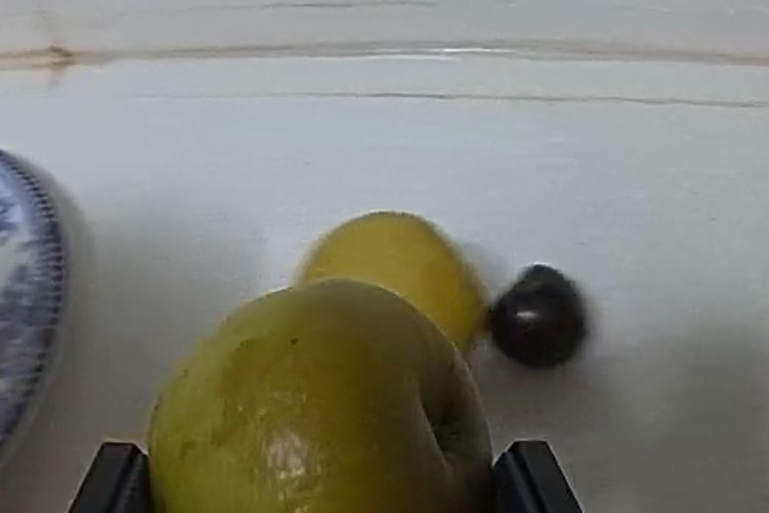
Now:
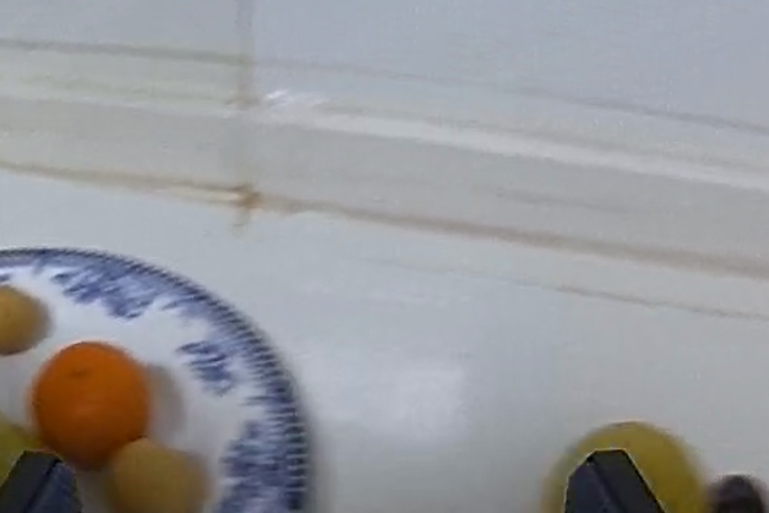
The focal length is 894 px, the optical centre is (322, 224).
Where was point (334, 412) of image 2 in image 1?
[116, 249]
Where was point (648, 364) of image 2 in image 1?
[462, 161]
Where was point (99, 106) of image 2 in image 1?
out of view
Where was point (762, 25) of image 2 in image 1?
out of view
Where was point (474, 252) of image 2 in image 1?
[284, 72]
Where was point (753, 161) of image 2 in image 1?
out of view
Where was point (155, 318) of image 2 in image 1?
out of view
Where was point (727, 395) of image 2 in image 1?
[555, 185]
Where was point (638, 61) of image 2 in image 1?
out of view
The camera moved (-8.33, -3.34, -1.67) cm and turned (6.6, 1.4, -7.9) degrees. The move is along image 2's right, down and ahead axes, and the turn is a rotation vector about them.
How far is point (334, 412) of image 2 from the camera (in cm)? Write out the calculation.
In image 1: (116, 249)
Lens distortion: small
Corrected for the turn = (116, 249) rotated by (-6.6, -1.4, 7.9) degrees = (82, 322)
Parallax in x = 82 − 334 = -252 px
Pixels from centre = 82 − 322 = -240 px
Depth = (focal length × move right − pixels from centre × move ahead) ÷ parallax = (894 × (-8.33) − (-240) × (-1.67)) ÷ (-252) = (-7447.02 − 400.8) ÷ (-252) = -7847.82 ÷ (-252) = 31.1 cm
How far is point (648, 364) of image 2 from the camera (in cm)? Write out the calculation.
In image 1: (462, 161)
Lens distortion: too large to triangulate
Estimated depth ≈ 32.1 cm
